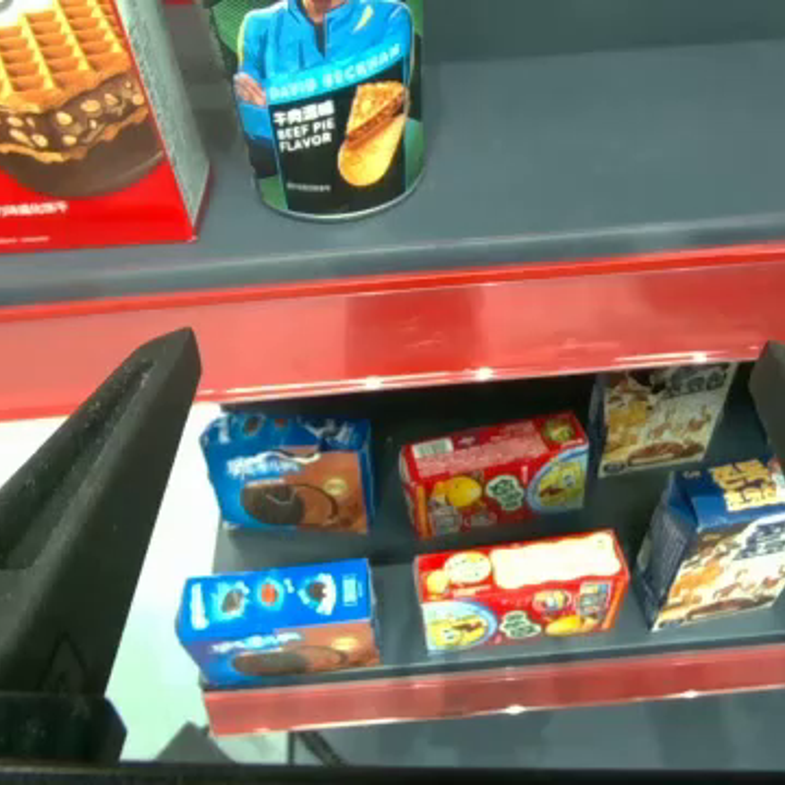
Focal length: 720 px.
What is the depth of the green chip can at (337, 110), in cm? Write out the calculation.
Physical span ≈ 6.1 cm
Edges: (238, 110), (421, 110)
Span in pixels = 421 - 238 = 183 px
Depth = focal length × physical span / span in pixels = 720 × 6.1 / 183 = 24.0 cm
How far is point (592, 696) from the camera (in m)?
0.574
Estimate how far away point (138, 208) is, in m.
0.244
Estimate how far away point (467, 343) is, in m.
0.250
